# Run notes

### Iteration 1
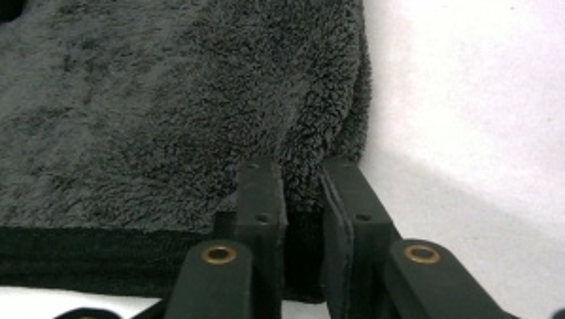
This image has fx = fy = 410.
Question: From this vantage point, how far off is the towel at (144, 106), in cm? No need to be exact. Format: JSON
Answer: {"value_cm": 13}

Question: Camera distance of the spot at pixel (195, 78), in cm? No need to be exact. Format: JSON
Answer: {"value_cm": 12}

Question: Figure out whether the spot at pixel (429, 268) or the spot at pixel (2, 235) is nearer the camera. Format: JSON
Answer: {"value": "spot at pixel (429, 268)"}


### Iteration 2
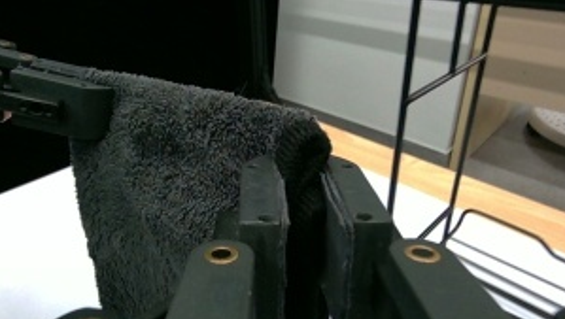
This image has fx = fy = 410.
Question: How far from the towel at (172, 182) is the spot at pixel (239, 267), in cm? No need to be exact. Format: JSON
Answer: {"value_cm": 8}

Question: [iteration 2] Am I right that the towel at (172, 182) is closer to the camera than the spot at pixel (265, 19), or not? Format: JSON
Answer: {"value": true}

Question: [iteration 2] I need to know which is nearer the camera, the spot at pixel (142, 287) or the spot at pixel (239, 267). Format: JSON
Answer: {"value": "spot at pixel (239, 267)"}

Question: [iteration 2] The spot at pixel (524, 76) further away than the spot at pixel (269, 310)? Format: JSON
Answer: {"value": true}

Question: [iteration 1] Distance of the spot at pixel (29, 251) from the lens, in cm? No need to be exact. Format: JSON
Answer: {"value_cm": 12}

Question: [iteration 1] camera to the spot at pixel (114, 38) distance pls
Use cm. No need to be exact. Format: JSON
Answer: {"value_cm": 16}

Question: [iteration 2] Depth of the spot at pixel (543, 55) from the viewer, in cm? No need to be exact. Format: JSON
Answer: {"value_cm": 126}

